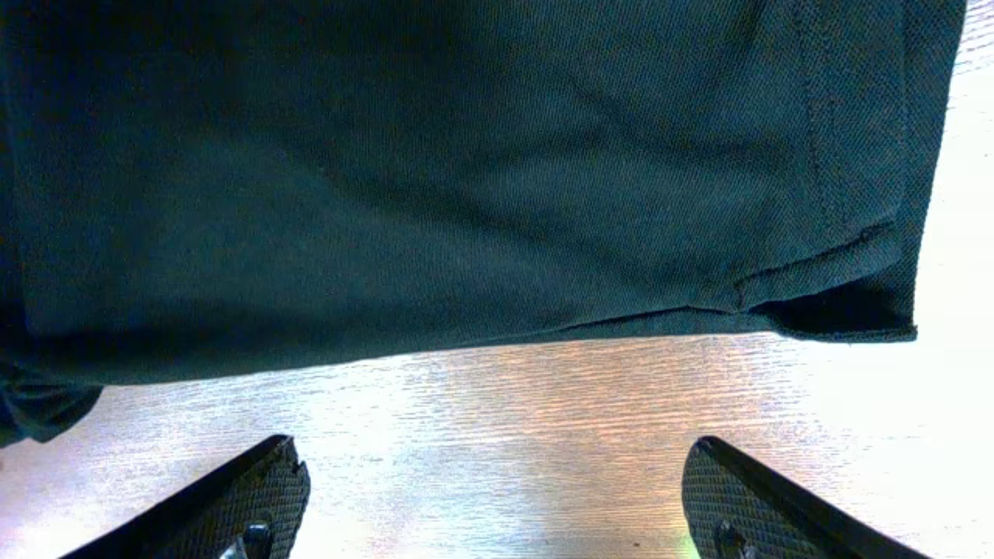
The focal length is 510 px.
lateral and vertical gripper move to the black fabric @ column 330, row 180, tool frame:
left: 2.2 inches, up: 1.2 inches
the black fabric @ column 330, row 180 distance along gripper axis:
3.8 inches
